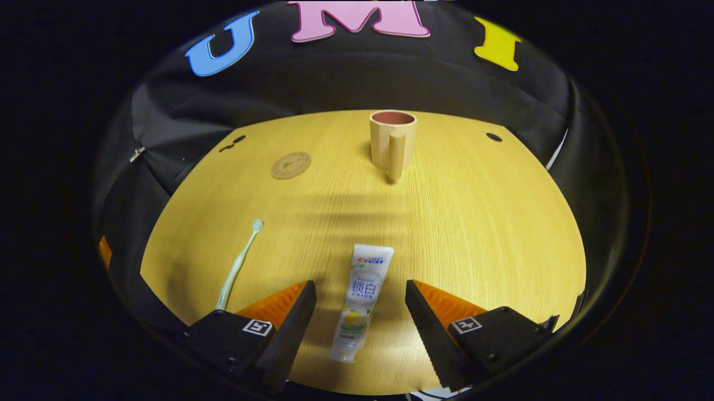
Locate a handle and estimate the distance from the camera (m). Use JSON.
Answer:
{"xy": [392, 141], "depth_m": 0.218}

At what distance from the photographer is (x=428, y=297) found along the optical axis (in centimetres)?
10.7

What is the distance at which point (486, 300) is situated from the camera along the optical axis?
0.147 meters

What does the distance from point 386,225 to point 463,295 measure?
0.477ft

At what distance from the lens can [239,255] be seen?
0.680 feet

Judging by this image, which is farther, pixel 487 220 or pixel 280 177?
pixel 280 177

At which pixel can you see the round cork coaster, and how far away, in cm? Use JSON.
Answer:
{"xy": [290, 165], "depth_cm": 34.7}

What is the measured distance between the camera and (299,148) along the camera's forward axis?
0.388 meters

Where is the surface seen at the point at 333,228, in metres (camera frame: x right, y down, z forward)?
(-0.032, 0.035, 0.240)

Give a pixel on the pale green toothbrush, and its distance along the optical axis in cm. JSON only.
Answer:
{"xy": [239, 264], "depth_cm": 20.1}

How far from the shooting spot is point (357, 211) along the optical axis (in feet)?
0.836

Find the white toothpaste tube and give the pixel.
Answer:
[361, 304]

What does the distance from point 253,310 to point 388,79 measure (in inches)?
23.80

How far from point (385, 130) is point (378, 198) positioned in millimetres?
118

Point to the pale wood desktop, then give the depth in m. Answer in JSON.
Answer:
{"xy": [474, 223], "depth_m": 0.222}

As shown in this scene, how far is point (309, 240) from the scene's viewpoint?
22.9 cm

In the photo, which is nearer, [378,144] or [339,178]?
[378,144]

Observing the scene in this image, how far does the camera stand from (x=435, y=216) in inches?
9.31

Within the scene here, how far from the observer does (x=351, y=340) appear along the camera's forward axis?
12.3 centimetres

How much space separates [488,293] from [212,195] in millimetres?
554

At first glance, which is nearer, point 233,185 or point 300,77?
point 233,185

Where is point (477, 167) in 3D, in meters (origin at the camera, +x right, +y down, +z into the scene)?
(0.243, -0.086, 0.298)
